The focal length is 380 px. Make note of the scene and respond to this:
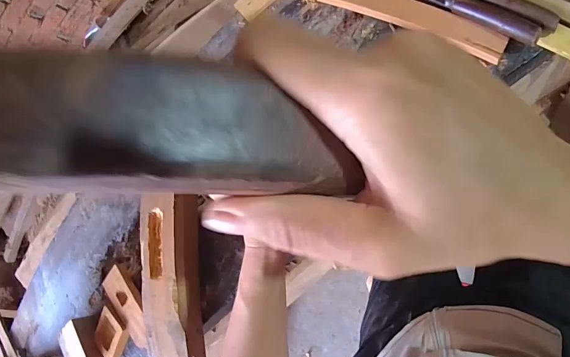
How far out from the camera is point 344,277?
44.65 inches

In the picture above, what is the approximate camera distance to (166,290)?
537 millimetres

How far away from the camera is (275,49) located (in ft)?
0.358

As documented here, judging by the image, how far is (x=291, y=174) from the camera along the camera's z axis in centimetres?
11.6

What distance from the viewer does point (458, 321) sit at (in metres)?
0.347

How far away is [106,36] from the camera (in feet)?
4.076

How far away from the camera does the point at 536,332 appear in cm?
30.9

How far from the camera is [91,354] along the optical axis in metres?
0.610
